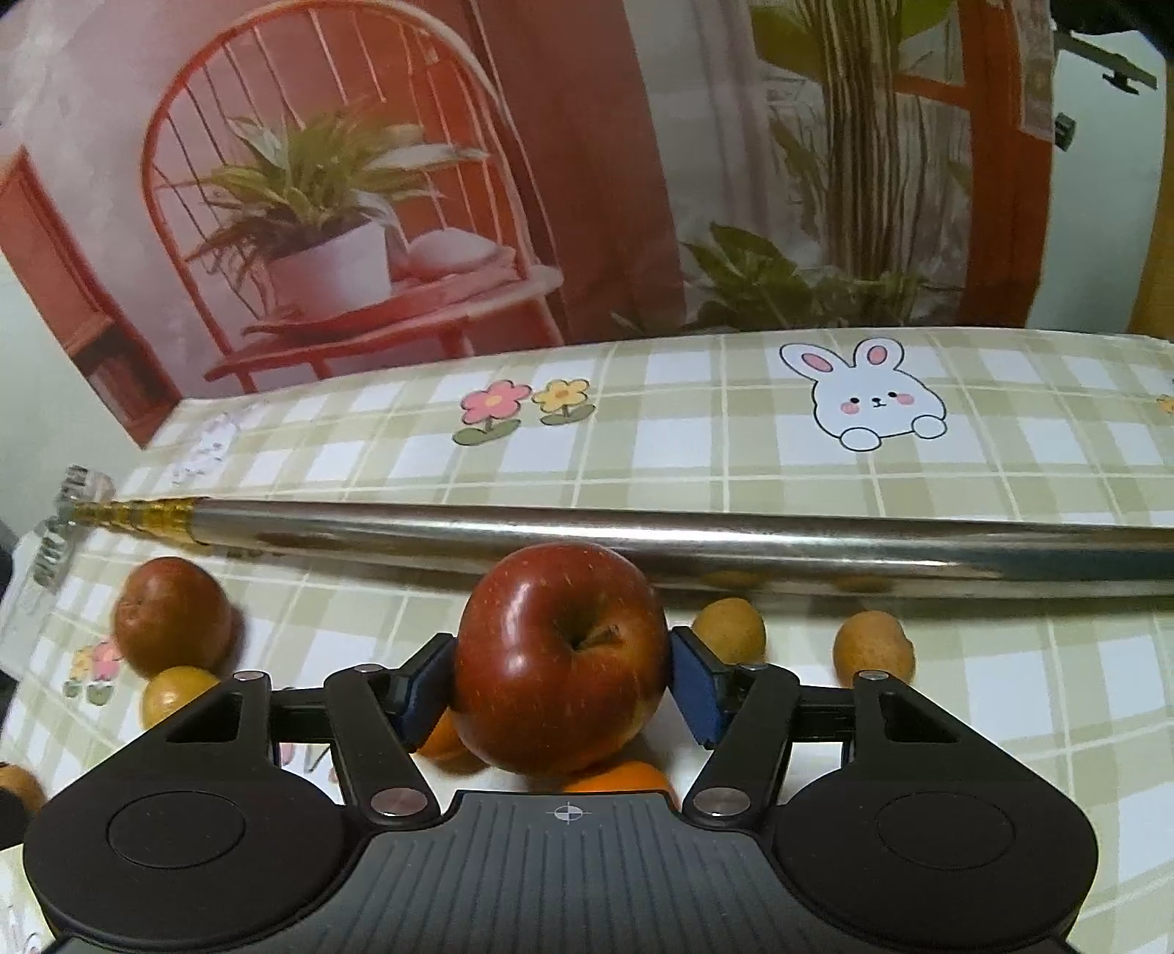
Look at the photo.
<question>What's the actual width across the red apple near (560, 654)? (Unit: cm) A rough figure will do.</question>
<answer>I'd put it at 5 cm.</answer>
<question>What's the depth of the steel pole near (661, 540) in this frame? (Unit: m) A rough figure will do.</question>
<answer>Roughly 0.19 m from the viewpoint.</answer>
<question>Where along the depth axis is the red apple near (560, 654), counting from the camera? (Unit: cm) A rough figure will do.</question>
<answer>It's roughly 11 cm from the lens.</answer>
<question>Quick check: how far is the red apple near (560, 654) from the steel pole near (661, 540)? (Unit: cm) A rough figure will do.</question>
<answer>They're about 8 cm apart.</answer>
